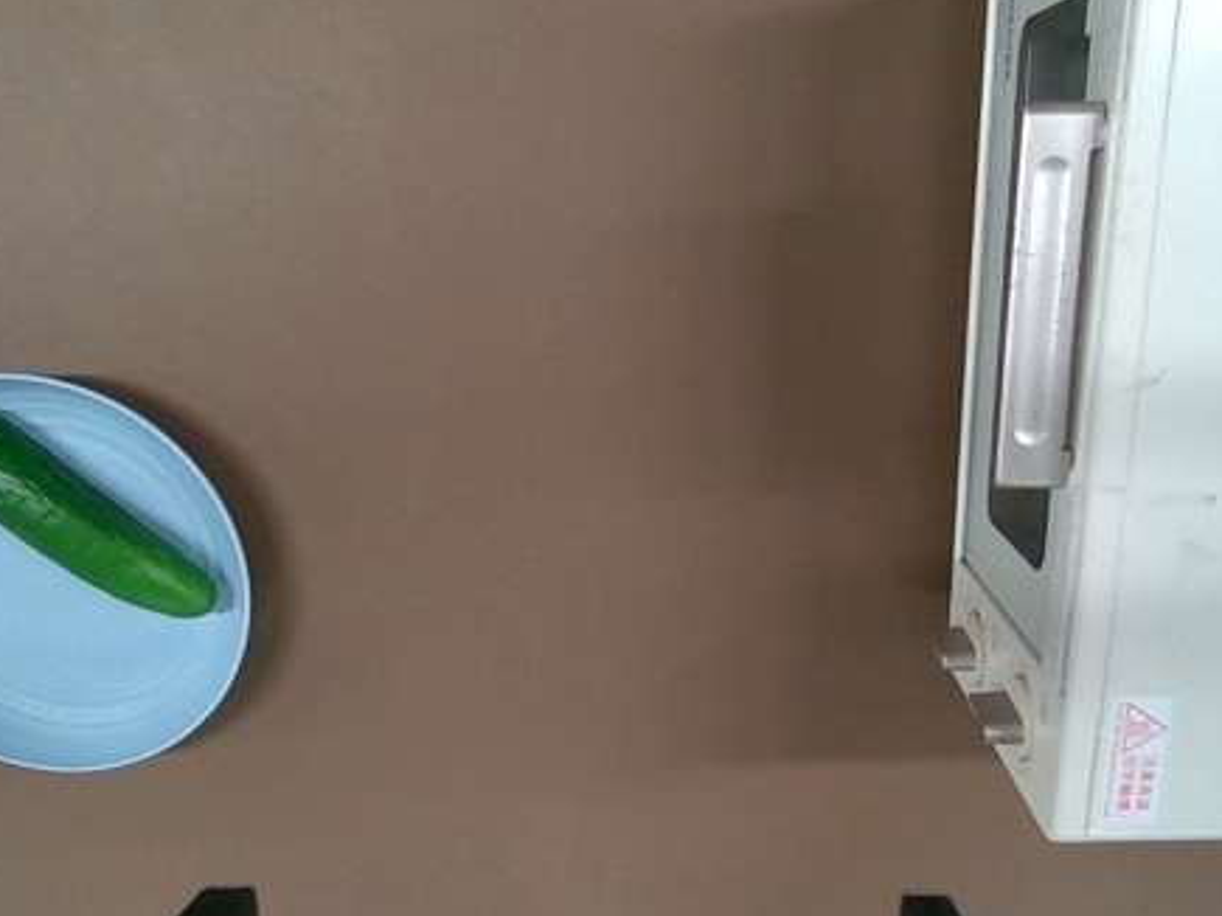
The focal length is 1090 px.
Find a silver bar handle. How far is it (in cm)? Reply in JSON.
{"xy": [1063, 130], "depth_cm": 36.2}
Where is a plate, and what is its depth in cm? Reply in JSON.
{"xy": [26, 664], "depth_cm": 60.4}
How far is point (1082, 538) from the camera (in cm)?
38.8
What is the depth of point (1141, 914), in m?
0.675
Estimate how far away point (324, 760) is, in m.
0.635
